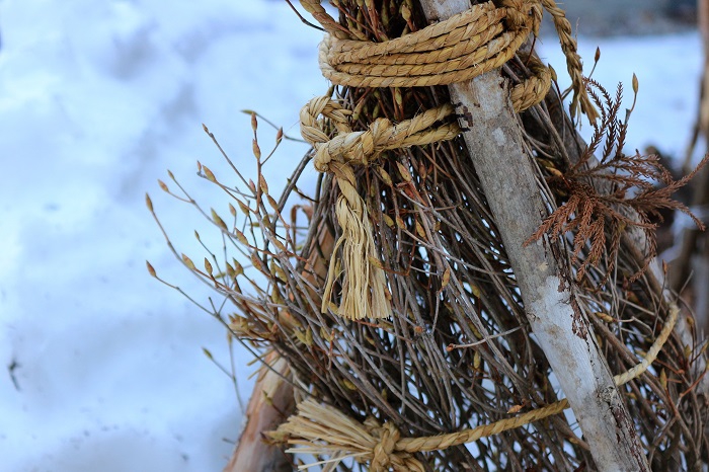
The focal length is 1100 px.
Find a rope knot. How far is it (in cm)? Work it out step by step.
Pixel: (350, 204)
Endpoints: (350, 317), (375, 121)
Apparent span = √((375 − 350)² + (317 − 121)²) = 198 px
Actual span ≈ 17.0 cm
Distance from the camera = focal length × actual span / apparent span = 1100 × 17.0 / 198 = 94.4 cm
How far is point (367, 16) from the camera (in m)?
0.926
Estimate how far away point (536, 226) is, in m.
0.962
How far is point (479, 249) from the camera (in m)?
0.997
